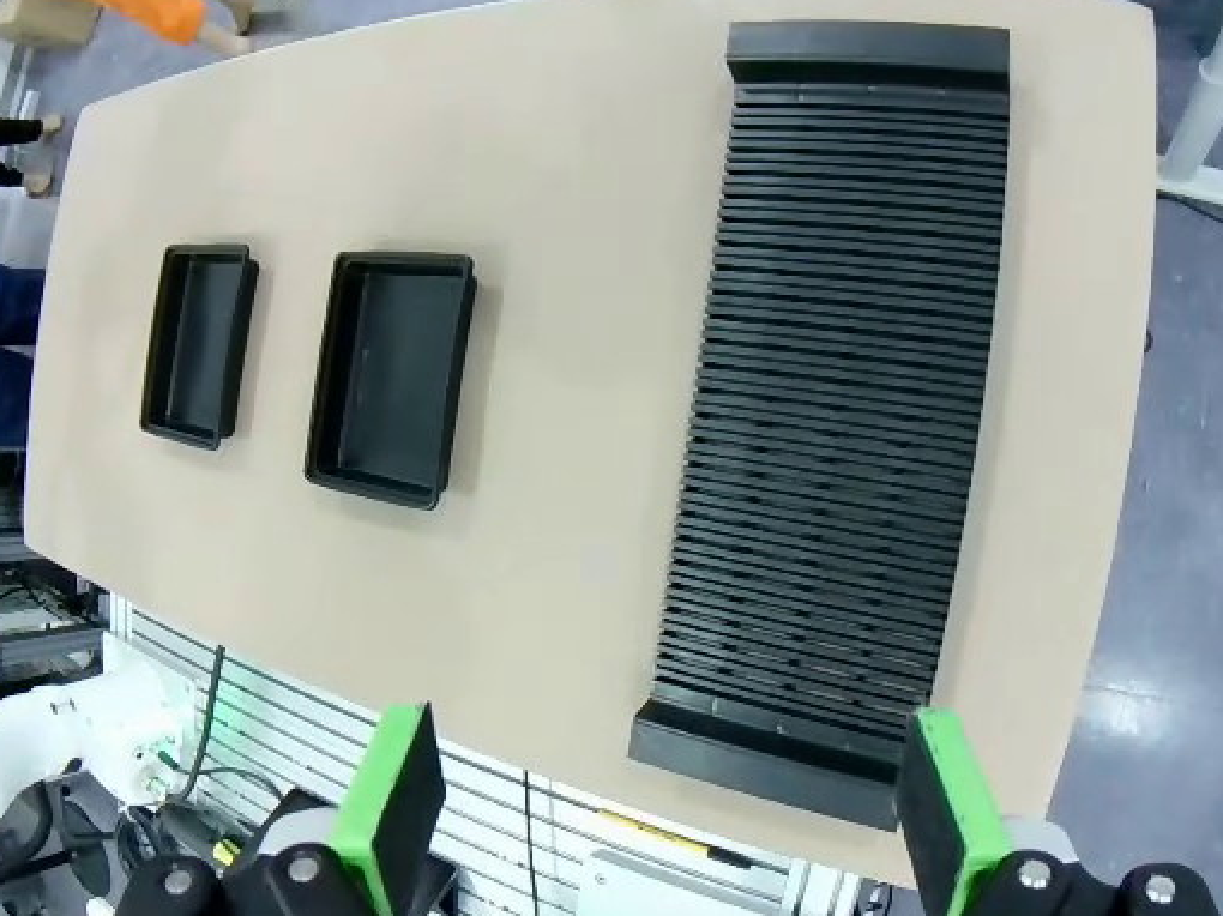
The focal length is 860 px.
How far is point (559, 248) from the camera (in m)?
0.604
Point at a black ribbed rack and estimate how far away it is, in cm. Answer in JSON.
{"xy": [840, 382], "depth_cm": 50.5}
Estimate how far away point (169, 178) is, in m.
0.793
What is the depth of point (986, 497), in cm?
49.0
